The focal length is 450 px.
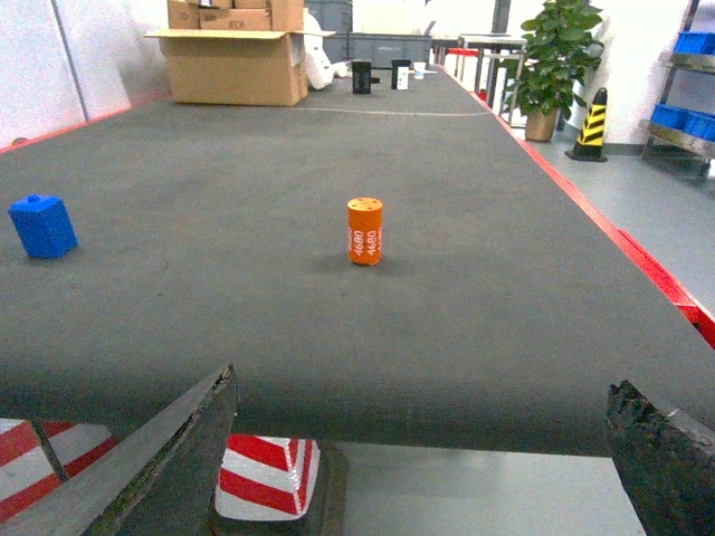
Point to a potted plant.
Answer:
[555,57]

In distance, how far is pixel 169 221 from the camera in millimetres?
726

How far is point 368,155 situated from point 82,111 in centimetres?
96.9

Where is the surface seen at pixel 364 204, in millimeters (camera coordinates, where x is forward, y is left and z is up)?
(577, 1, 94)

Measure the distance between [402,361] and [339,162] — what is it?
0.692 m

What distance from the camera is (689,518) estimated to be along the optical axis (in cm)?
7.5

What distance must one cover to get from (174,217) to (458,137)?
842 millimetres

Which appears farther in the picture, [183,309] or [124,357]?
[183,309]

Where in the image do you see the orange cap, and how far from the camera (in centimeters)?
(364, 230), 57.4 centimeters

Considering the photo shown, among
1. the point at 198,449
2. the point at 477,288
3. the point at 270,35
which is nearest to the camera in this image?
the point at 198,449

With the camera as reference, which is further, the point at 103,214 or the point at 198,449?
the point at 103,214

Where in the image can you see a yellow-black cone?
(591,122)

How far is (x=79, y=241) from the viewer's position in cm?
65.4

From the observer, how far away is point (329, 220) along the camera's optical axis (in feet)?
2.411

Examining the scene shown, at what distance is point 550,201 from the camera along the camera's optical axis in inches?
33.14

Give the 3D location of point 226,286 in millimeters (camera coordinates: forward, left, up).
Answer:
(552, 174, -11)

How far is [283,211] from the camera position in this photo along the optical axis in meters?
0.767

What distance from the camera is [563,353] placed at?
45.4 centimetres

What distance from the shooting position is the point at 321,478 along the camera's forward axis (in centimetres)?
118.7

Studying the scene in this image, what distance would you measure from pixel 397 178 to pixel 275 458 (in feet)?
2.171
